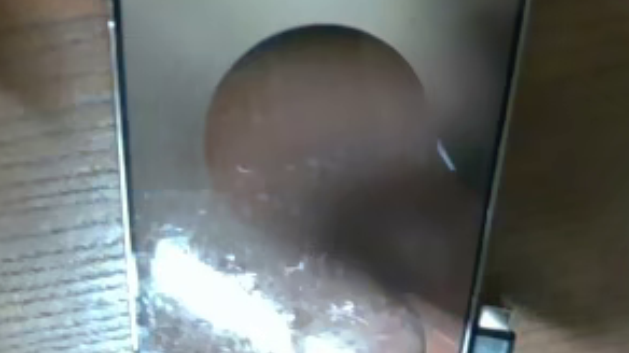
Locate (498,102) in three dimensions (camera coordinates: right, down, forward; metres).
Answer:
(0.038, -0.015, 0.148)

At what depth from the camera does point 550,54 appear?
6.02 inches

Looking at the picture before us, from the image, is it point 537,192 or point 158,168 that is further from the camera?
point 537,192

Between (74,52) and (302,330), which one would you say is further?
(302,330)

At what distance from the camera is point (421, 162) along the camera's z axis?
14.5cm

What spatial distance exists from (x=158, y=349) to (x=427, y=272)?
6.3 centimetres

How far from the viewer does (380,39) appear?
0.449 feet

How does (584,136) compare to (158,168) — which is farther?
(584,136)

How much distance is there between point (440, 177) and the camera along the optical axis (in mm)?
146

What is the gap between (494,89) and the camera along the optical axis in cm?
14.7

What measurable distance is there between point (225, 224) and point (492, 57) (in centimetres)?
6.4

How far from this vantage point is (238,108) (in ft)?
0.449

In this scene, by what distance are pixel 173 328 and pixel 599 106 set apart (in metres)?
0.107

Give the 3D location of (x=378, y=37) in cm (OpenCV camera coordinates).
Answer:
(1.2, -2.6, 13.7)

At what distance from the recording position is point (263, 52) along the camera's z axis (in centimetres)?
13.3

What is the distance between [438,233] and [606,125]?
0.048 meters

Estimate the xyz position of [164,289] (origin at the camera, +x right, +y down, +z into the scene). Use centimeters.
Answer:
(-3.2, 2.4, 14.6)

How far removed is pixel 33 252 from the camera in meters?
0.146

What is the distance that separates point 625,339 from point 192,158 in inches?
5.06

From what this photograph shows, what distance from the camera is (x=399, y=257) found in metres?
0.152

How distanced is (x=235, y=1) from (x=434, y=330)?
0.282ft
